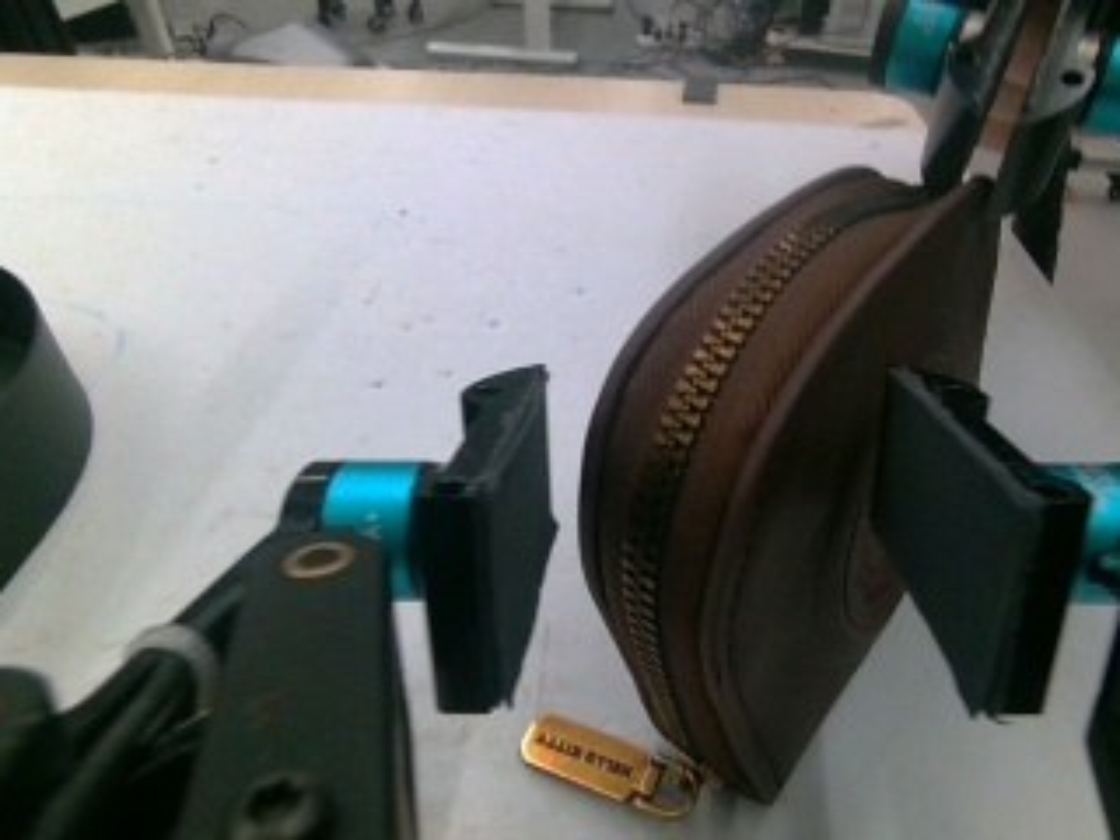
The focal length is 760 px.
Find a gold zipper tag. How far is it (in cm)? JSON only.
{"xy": [579, 754], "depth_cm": 13.7}
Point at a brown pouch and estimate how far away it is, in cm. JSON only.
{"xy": [743, 579], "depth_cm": 8.7}
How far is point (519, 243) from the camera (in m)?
0.28
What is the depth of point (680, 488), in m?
0.09
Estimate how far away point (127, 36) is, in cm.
222.2
